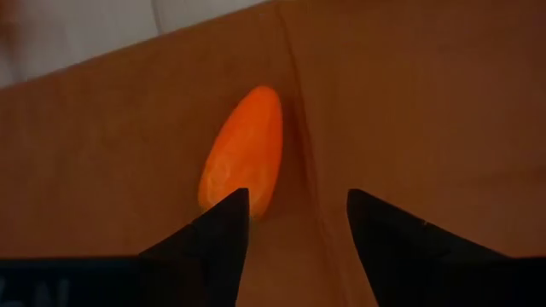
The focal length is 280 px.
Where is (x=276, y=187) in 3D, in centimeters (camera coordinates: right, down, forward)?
(0.1, 1.9, 17.2)

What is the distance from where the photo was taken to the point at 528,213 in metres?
0.203

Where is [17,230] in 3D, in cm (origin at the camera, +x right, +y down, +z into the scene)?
(-15.0, 4.3, 15.9)

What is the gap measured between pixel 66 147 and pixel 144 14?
8.7cm

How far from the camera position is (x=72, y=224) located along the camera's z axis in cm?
16.3

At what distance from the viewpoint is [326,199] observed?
7.03 inches

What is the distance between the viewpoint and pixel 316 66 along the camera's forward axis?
163mm

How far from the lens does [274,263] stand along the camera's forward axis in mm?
181

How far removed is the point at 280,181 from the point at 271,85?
5.8 cm

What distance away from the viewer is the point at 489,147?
189mm

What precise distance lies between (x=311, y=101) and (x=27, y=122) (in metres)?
0.161

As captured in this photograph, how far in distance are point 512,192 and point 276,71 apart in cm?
19.1

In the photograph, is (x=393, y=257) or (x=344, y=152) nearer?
(x=393, y=257)

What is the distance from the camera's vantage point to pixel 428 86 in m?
0.174

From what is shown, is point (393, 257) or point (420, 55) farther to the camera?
point (420, 55)

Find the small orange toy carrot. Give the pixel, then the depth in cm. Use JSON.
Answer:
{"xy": [241, 153], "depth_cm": 14.2}

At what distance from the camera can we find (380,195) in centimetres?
18.4

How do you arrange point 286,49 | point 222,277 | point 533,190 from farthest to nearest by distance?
point 533,190
point 286,49
point 222,277
